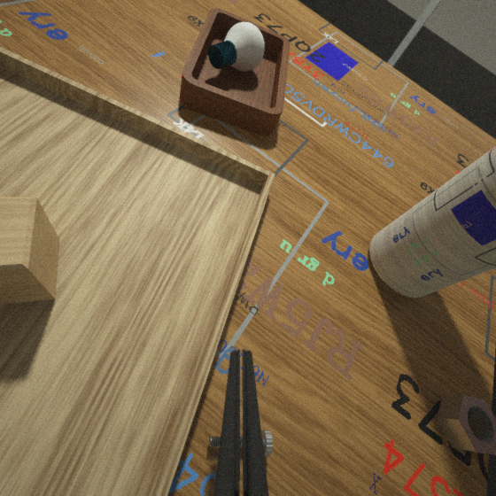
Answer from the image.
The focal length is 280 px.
**Check: the bolt lies to the left of the end effector? (yes/no)**
no

**I want to know the distance between the gripper fingertips and the nut. A rough figure will do.**
0.13 m

**In the gripper's own coordinates, how far up or down is the bulb from its approach axis? A rough figure will do.**
0.13 m up

**Left or right of the gripper: the tray at (x=115, y=286)?**
left

**Left or right: where is the can relative to the jaws?**
right

**wrist camera: gripper needs up or down to point at the bolt?**
down

**How far away is the tray at (x=236, y=79) from the hand's fingertips? A rough figure will do.**
0.24 m

**Tell the distance of the fingers tips to the spot at (x=399, y=93). A rough figure will do.**
0.38 m

